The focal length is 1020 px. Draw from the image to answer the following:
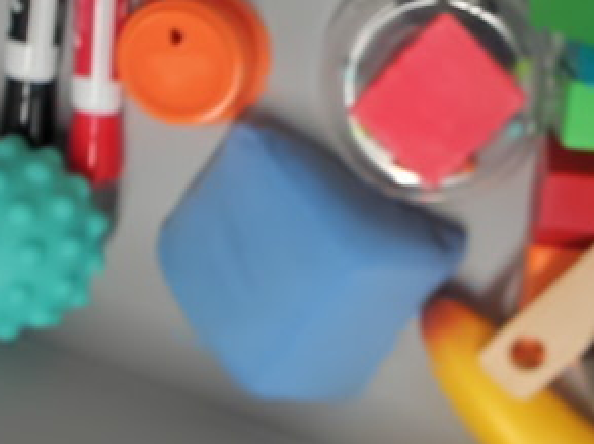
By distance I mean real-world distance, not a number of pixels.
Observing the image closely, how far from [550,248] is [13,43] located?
0.20 m

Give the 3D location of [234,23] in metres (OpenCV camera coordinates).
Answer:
(-0.021, -0.067, 0.355)

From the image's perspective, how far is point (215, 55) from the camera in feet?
1.15

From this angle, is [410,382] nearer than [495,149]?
No

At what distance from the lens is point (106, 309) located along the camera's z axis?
0.41 m

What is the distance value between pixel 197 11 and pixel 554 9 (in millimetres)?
116

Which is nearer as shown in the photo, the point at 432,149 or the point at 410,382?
the point at 432,149

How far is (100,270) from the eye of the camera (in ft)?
1.21

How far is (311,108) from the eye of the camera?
382 millimetres

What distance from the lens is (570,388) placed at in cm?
38.7

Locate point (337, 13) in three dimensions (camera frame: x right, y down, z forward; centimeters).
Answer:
(1.5, -7.5, 37.2)

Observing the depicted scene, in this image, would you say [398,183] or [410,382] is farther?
[410,382]

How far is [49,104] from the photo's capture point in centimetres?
38.4

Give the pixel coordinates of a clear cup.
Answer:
(436, 78)

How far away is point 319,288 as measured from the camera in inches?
13.51

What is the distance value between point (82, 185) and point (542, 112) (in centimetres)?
16.3

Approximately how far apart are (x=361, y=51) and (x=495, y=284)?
10.4 cm

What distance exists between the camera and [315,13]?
37.3 cm
